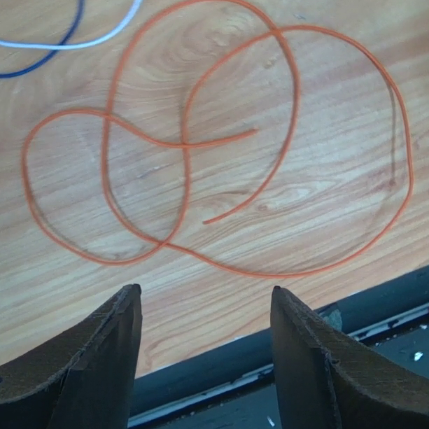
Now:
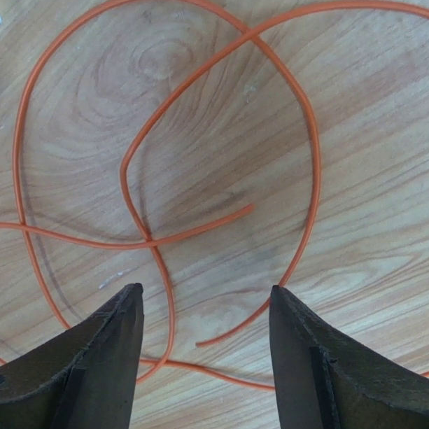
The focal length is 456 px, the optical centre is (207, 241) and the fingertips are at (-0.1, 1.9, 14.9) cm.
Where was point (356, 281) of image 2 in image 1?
[302, 195]
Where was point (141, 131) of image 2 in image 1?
[203, 74]
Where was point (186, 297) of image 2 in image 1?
[197, 192]
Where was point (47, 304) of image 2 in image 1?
[96, 183]
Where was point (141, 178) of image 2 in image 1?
[191, 102]
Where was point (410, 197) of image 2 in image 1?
[339, 143]
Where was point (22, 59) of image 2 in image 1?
[145, 13]
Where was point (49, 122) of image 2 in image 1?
[146, 55]
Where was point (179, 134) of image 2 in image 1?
[223, 80]
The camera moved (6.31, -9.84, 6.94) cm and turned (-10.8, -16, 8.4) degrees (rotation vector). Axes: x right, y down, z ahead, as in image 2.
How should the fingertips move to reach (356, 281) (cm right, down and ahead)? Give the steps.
Same point in image 1: (302, 195)
Lens distortion: small
Without the rotation = (302, 195) rotated by (10.8, 16, -8.4) degrees = (438, 69)
Parallax in y = 69 − 281 = -212 px
Pixels from centre = 69 − 241 = -172 px
Depth = (focal length × move down − pixels from centre × move ahead) / parallax = (456 × (-9.84) − (-172) × 6.94) / (-212) = (-4487.04 − (-1193.68)) / (-212) = -3293.36 / (-212) = 15.5 cm
Right of the camera = (x − centre x) × depth / focal length = (356 − 207) × 15.5 / 456 = 5.1 cm
Down from the camera = (y − centre y) × depth / focal length = (281 − 241) × 15.5 / 456 = 1.4 cm
Offset = (right, down, depth) − fingertips = (5.1, 1.4, 15.5) − (-0.1, 1.9, 14.9) = (5.2, -0.5, 0.6) cm
Would the fingertips close on that exact spot? no
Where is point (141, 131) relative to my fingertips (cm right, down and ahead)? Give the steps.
Same point in image 1: (203, 74)
Lens distortion: small
Without the rotation = (203, 74) rotated by (10.8, 16, -8.4) degrees = (304, -47)
Parallax in y = -47 − 131 = -178 px
Pixels from centre = -47 − 241 = -288 px
Depth = (focal length × move down − pixels from centre × move ahead) / parallax = (456 × (-9.84) − (-288) × 6.94) / (-178) = (-4487.04 − (-1998.72)) / (-178) = -2488.32 / (-178) = 14.0 cm
Right of the camera = (x − centre x) × depth / focal length = (141 − 207) × 14.0 / 456 = -2.0 cm
Down from the camera = (y − centre y) × depth / focal length = (131 − 241) × 14.0 / 456 = -3.4 cm
Offset = (right, down, depth) − fingertips = (-2.0, -3.4, 14.0) − (-0.1, 1.9, 14.9) = (-1.9, -5.3, -0.9) cm
Would the fingertips close on that exact spot? no
